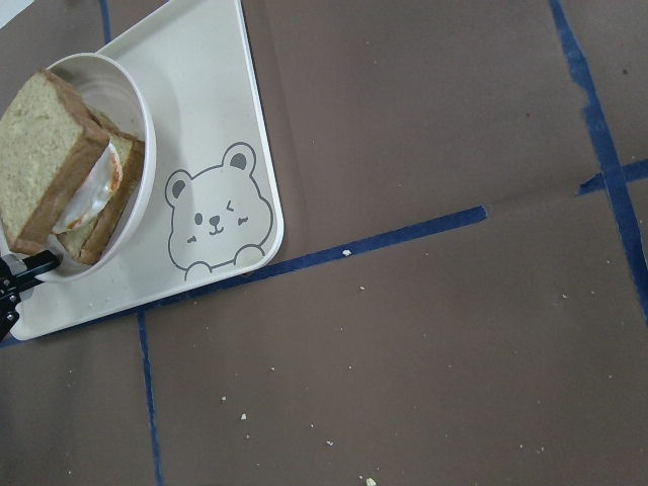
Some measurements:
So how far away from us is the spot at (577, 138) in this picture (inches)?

Approx. 11 in.

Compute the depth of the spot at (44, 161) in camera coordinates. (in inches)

Approx. 15 in.

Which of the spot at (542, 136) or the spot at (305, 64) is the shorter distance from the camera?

The spot at (542, 136).

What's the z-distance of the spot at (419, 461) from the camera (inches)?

Approx. 12 in.

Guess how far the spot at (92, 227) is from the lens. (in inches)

Approx. 16 in.

